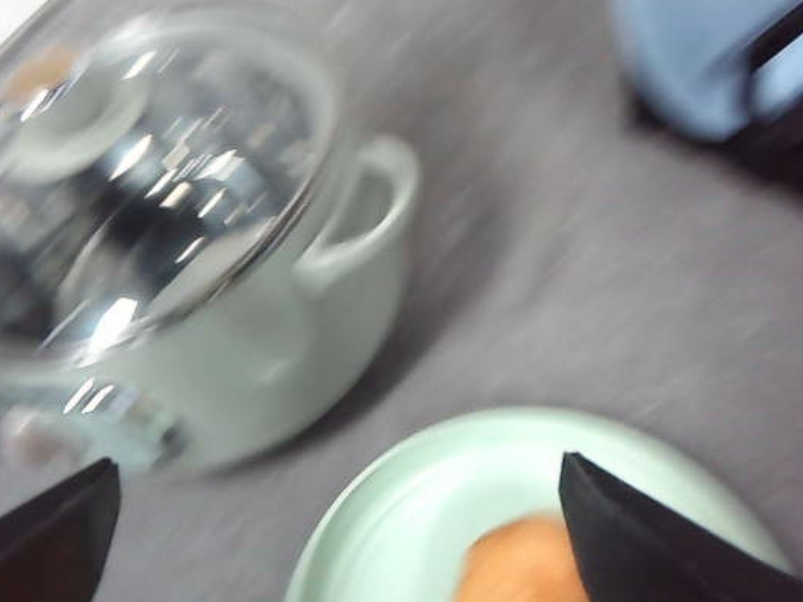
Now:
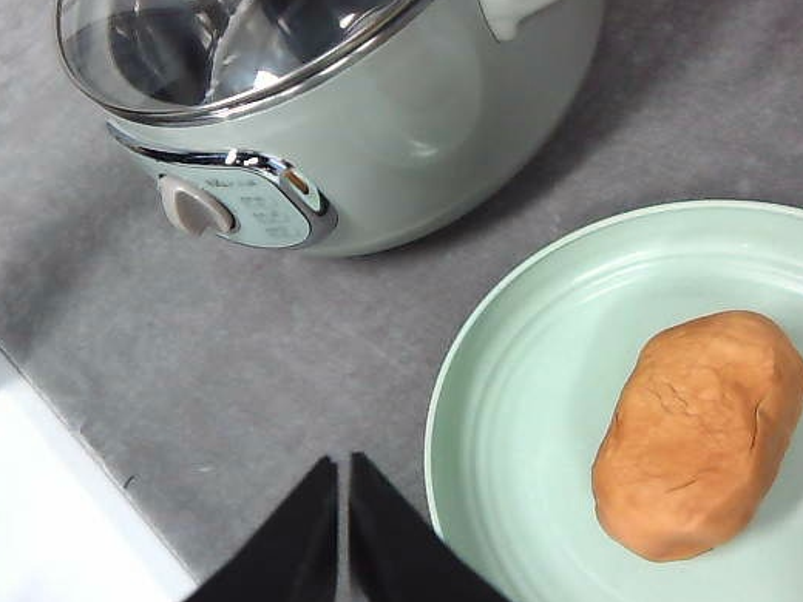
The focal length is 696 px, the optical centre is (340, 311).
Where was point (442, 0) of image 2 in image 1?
[271, 264]
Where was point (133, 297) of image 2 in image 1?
out of view
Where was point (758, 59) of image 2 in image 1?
[533, 290]
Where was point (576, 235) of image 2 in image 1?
[403, 446]
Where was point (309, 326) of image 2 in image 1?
[161, 547]
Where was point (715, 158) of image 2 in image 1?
[509, 372]
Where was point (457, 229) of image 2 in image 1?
[302, 440]
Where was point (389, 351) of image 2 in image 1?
[243, 567]
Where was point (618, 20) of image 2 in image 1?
[423, 256]
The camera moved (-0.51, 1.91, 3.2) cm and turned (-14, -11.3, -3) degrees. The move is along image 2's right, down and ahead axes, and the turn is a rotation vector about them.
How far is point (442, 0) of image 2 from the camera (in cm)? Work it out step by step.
Match in image 1: (271, 264)
Lens distortion: small
With the camera's turn undone = (271, 264) rotated by (14, 11.3, 3) degrees = (417, 86)
Disparity in y = 86 − 0 = 86 px
Pixels from centre = 86 − 311 = -225 px
Depth = (focal length × move down − pixels from centre × move ahead) ÷ disparity = (696 × 1.91 − (-225) × 3.2) ÷ 86 = (1329.36 − (-720)) ÷ 86 = 2049.36 ÷ 86 = 23.8 cm
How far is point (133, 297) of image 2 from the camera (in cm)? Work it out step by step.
Match in image 1: out of view, so can't triangulate
Depth by eye ≈ 44.8 cm
